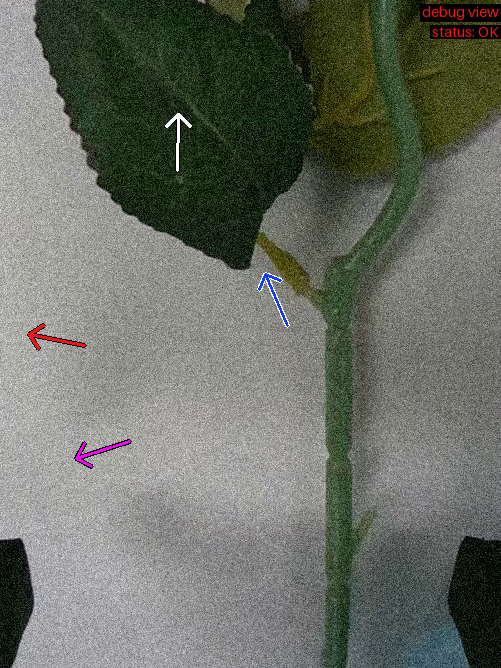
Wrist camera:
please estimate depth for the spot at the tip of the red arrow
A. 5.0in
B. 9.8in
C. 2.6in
A.
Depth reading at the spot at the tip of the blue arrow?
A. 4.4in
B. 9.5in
A.
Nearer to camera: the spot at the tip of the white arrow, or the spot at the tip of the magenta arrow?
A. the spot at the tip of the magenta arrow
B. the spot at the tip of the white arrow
B.
